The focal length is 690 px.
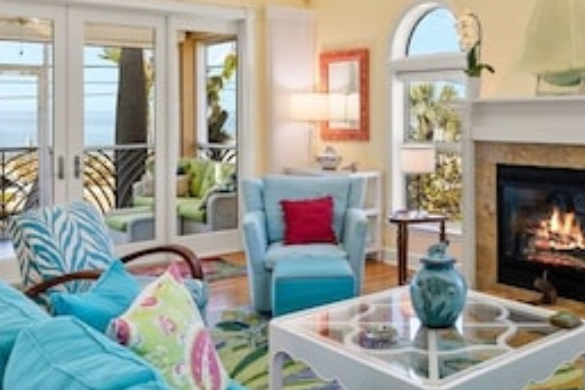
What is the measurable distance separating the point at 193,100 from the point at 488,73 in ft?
9.20

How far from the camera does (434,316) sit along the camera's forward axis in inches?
111

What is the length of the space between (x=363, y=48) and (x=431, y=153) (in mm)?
1723

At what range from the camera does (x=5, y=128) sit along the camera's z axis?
5.69 meters

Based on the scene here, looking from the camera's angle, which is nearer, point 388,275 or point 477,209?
point 477,209

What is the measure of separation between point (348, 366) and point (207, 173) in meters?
4.21

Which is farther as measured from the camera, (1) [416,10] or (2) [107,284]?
(1) [416,10]

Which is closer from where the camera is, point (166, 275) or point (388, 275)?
point (166, 275)

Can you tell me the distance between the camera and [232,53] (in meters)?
6.65

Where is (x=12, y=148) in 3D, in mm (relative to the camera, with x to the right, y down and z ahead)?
(-2102, -391, 5732)

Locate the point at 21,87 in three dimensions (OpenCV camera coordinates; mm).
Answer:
(-2057, -866, 5722)

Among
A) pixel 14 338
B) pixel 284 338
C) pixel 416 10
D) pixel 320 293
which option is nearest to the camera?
pixel 14 338

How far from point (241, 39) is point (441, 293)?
439cm

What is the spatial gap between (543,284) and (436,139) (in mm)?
1933

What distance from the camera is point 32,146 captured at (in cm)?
581

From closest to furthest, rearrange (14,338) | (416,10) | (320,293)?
(14,338)
(320,293)
(416,10)

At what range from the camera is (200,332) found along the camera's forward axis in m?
2.25

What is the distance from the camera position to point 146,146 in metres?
6.28

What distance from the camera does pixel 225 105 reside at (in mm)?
6696

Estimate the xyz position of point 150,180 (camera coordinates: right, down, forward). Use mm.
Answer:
(-1195, -158, 6364)

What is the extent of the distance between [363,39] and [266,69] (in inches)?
39.2

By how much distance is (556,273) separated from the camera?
4386 mm

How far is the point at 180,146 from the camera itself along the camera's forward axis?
6464mm
